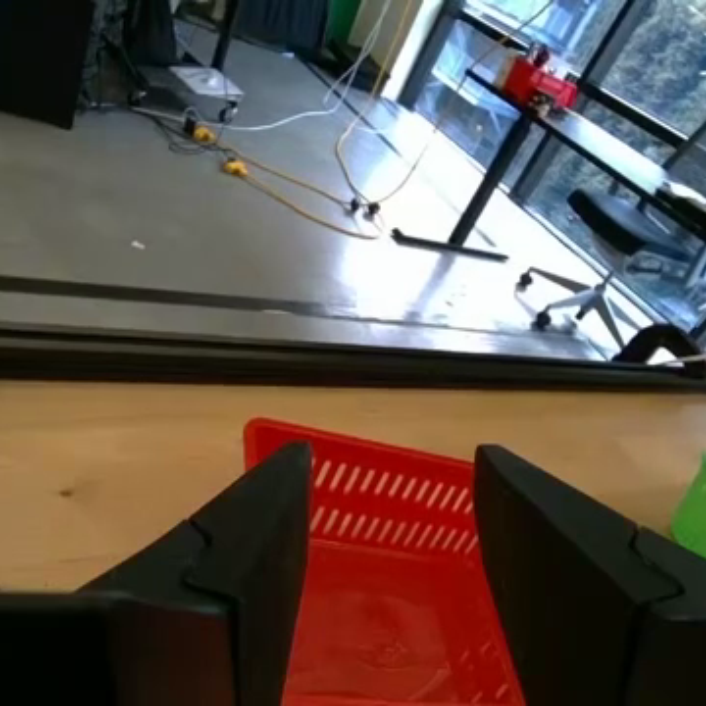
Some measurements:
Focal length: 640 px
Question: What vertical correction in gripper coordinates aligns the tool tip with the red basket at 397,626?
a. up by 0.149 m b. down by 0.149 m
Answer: b. down by 0.149 m

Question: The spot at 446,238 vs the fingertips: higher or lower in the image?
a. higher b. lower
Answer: a. higher

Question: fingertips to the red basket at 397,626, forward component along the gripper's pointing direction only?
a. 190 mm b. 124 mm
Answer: b. 124 mm

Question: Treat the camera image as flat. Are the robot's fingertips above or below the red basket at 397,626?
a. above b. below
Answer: a. above

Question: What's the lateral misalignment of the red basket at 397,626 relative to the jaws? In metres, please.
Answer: Right by 0.018 m

